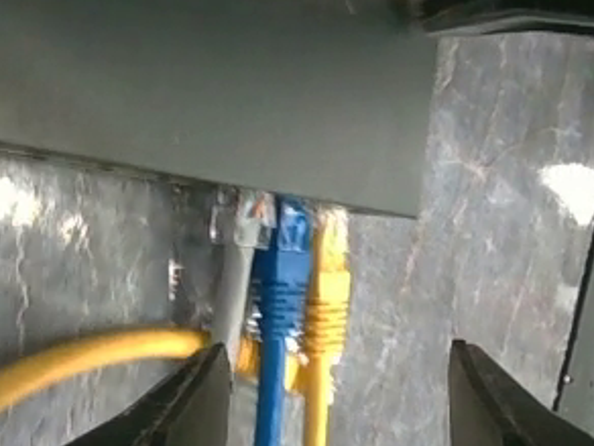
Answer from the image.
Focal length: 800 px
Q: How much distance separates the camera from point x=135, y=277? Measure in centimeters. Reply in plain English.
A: Point x=135, y=277 appears at a camera distance of 17.8 cm.
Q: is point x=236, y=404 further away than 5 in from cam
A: Yes.
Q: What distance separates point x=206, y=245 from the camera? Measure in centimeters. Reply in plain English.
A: The range from the camera to point x=206, y=245 is 19.4 cm.
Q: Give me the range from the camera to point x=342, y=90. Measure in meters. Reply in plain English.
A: Point x=342, y=90 sits 0.188 m from the camera.
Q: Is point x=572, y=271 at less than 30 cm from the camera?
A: No.
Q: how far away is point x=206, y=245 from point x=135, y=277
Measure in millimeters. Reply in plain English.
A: A string stretched from point x=135, y=277 to point x=206, y=245 would measure 22 mm.
